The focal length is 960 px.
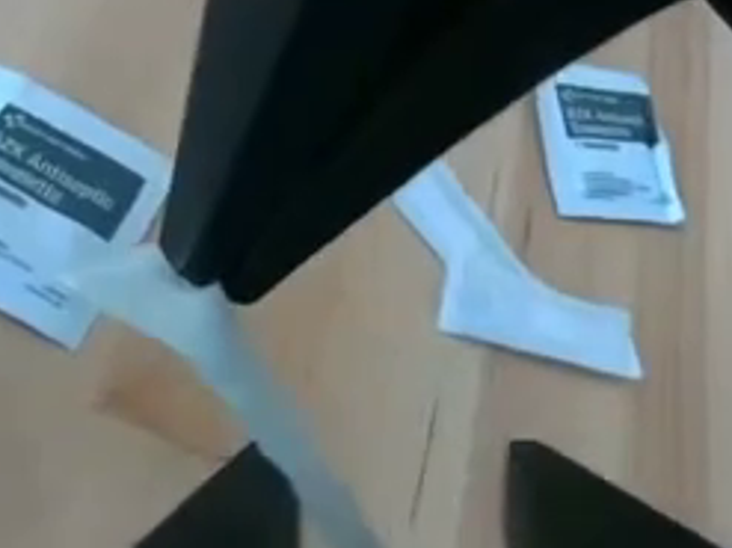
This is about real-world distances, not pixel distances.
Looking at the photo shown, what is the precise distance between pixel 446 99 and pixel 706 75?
0.271 m

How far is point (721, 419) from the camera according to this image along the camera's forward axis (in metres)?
0.277

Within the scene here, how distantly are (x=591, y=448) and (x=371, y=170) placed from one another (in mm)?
170

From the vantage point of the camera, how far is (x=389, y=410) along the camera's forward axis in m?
0.233

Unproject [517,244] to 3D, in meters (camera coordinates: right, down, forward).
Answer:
(0.042, -0.008, 0.274)

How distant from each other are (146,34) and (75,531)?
13.1cm

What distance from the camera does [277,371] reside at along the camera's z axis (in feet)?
0.738

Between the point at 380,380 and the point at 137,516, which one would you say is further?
the point at 380,380

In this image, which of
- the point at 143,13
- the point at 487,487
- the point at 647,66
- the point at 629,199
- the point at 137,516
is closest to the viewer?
the point at 137,516

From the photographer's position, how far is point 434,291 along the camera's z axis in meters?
0.254

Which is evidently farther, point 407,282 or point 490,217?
point 490,217

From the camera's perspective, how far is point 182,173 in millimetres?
107

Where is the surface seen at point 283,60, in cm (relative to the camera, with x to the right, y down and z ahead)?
(-0.8, -2.1, 9.4)

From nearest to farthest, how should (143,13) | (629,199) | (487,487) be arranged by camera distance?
(487,487)
(143,13)
(629,199)

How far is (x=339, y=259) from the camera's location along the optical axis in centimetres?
24.6

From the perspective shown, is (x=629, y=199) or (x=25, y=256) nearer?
(x=25, y=256)

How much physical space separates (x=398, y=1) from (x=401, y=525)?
0.152 m

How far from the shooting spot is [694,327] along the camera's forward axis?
28.8 cm

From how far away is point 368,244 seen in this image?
0.252 metres

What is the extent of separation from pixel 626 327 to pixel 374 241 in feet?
0.261

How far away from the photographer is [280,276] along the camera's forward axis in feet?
0.353

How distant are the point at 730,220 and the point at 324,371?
159mm

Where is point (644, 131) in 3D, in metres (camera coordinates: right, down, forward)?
(0.089, -0.045, 0.313)
